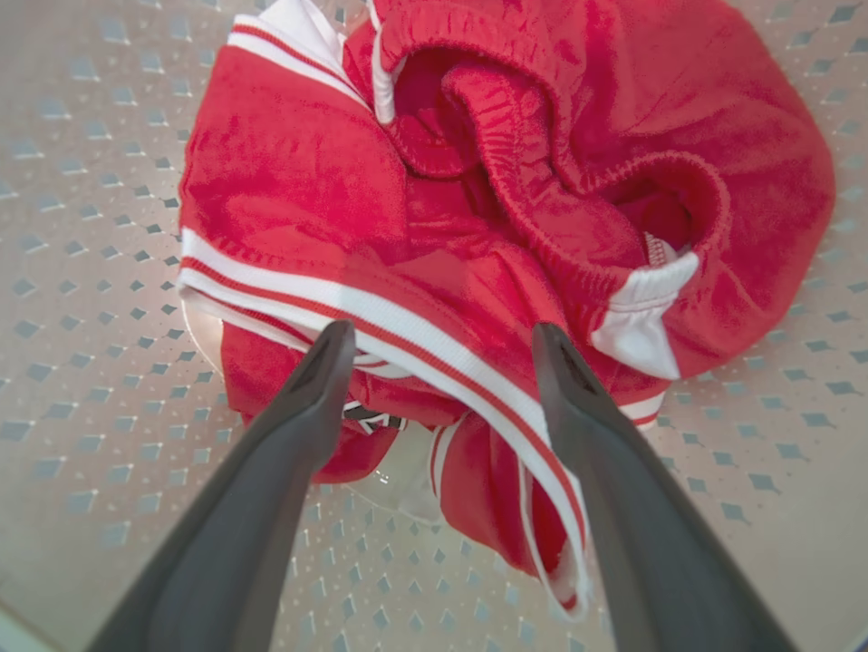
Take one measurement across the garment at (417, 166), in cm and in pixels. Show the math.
True span ≈ 20.0 cm
Edges: (225, 47), (727, 359)
Span in the image = sqrt((727 - 225)^2 + (359 - 47)^2) = 591 px
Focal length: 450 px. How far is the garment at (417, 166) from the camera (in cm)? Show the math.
Depth = focal length * true span / span in the image = 450 * 20.0 / 591 = 15.2 cm
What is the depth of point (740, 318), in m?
0.156
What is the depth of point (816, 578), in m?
0.108
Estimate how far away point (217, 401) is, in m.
0.176
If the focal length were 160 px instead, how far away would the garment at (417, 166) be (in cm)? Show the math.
Depth = focal length * true span / span in the image = 160 * 20.0 / 591 = 5.4 cm
